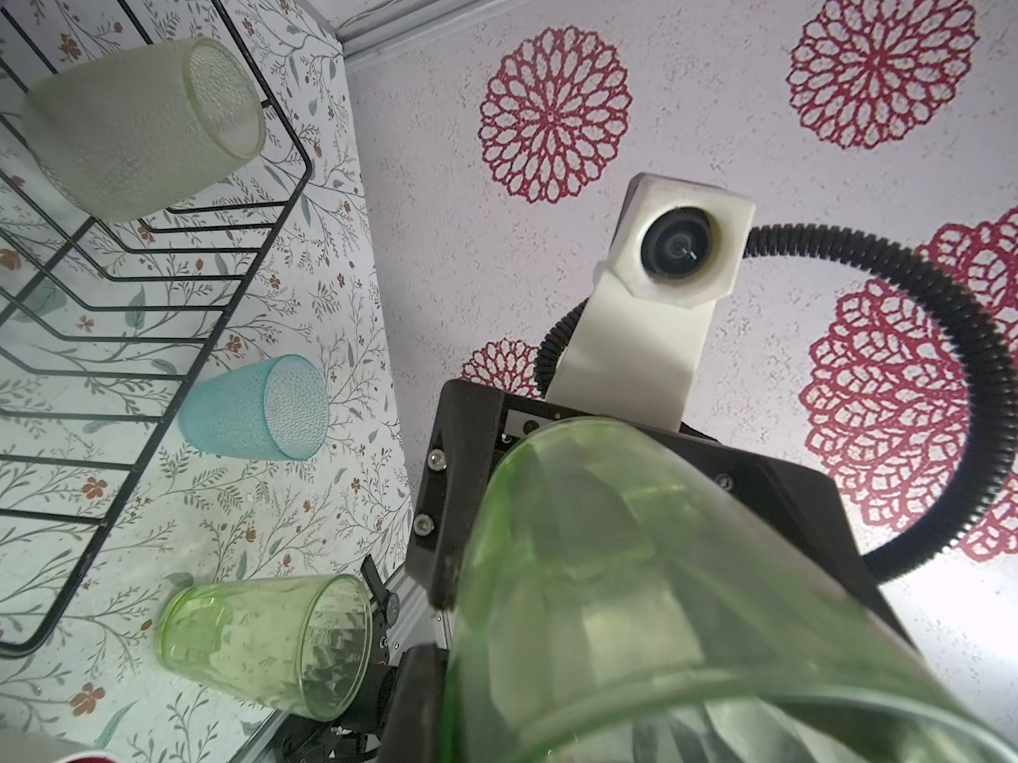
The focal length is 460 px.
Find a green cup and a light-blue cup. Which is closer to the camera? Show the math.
Green cup: pixel (268, 639), depth: about 28.8 cm
Light-blue cup: pixel (254, 414), depth: about 32.1 cm
Depths: 28.8 < 32.1
Closer: green cup
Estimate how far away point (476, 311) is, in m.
0.718
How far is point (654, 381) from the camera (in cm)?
15.4
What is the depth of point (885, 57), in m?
0.504
